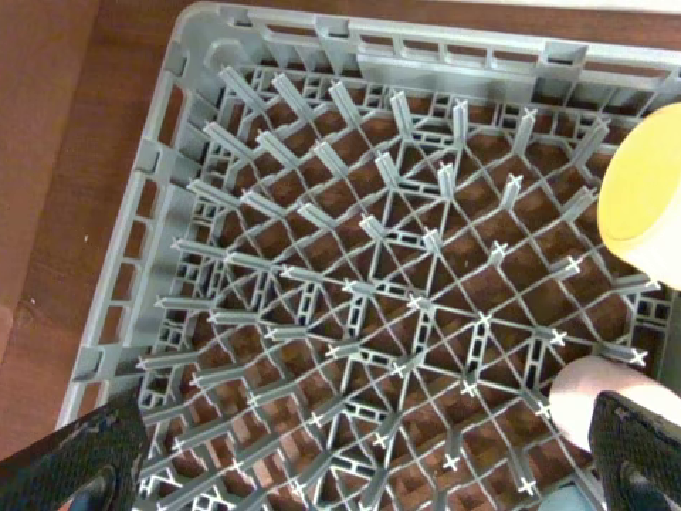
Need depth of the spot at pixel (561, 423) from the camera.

I'd estimate 353 millimeters.

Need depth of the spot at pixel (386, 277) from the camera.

I'd estimate 431 millimeters.

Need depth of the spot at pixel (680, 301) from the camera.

I'd estimate 352 millimeters.

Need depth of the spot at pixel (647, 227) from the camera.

I'd estimate 246 millimeters.

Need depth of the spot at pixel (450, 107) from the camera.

I'd estimate 441 millimeters.

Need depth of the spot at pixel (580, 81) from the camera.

I'd estimate 365 millimeters.

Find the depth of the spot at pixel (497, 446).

Roughly 395 millimeters.

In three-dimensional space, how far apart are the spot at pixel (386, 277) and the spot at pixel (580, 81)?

Close to 235 millimeters.

